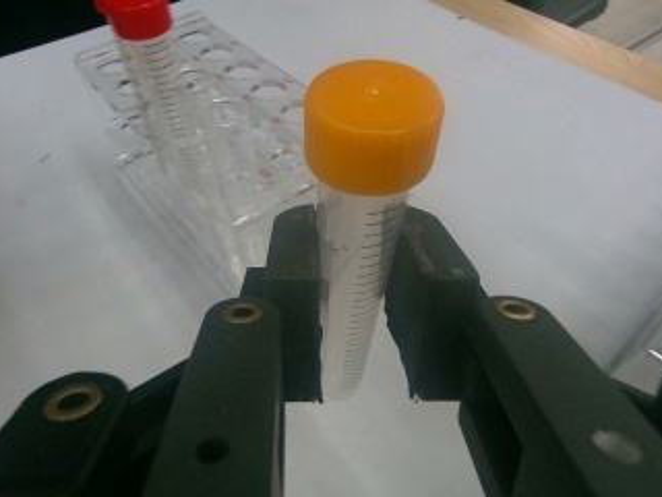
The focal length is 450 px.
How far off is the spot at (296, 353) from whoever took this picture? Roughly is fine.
79 mm.

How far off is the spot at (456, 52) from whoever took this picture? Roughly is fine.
374 mm.

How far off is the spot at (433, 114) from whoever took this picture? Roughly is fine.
58 mm.

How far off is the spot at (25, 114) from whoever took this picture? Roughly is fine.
319 mm.

